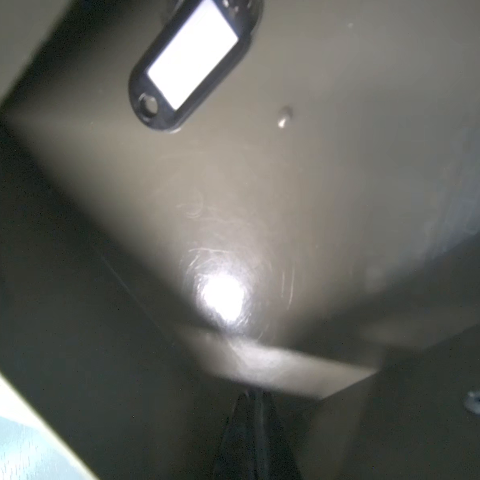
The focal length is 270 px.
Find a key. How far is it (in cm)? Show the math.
Position in the image: (193, 62)
Edges: (160, 32), (225, 77)
Size in pixels = √((225 - 160)² + (77 - 32)²) = 79 px
True size ≈ 2.0 cm
Distance from the camera = focal length × true size / size in pixels = 270 × 2.0 / 79 = 6.8 cm
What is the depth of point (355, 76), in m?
0.074
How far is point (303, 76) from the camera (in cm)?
7.7
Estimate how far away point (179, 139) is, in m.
0.084
